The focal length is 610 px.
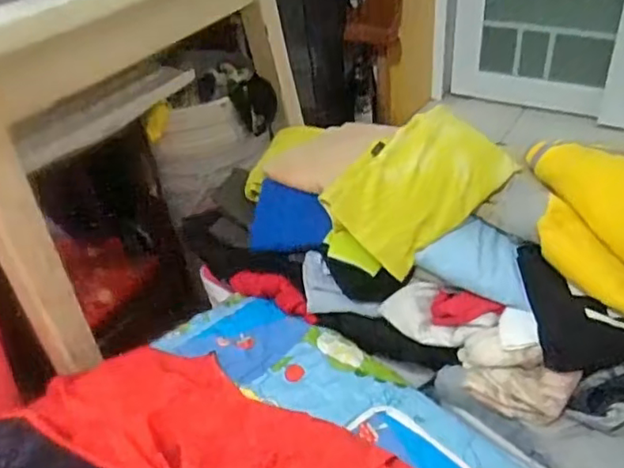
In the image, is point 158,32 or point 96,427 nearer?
point 96,427

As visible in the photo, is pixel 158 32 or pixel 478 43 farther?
pixel 478 43

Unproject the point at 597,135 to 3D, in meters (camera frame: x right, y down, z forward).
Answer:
(0.827, -0.280, 1.787)

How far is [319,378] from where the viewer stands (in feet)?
2.331

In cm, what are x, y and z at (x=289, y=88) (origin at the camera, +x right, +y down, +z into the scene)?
(-4.0, -27.3, 121.5)

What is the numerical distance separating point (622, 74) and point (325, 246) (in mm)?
1302

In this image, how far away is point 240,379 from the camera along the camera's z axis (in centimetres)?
71.2

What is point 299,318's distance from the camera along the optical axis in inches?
30.98

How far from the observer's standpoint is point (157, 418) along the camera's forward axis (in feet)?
2.127

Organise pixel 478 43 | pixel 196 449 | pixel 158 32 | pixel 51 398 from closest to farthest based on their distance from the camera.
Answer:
pixel 196 449, pixel 51 398, pixel 158 32, pixel 478 43

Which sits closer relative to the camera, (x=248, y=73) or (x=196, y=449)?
(x=196, y=449)

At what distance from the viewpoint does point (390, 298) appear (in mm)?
767

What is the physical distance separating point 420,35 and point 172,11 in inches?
44.30

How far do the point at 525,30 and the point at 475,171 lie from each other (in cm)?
124.4

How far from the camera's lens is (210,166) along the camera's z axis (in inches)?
45.05

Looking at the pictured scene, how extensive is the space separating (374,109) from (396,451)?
51.09 inches

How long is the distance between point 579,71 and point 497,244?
4.101 ft

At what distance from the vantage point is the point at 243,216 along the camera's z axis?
0.902m

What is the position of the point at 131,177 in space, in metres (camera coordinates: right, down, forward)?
(-0.310, -0.093, 1.091)

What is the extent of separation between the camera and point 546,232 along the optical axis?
0.692m

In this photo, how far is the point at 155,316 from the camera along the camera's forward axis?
1133mm

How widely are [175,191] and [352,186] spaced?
1.558 feet

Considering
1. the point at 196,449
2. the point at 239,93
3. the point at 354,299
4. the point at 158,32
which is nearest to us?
the point at 196,449
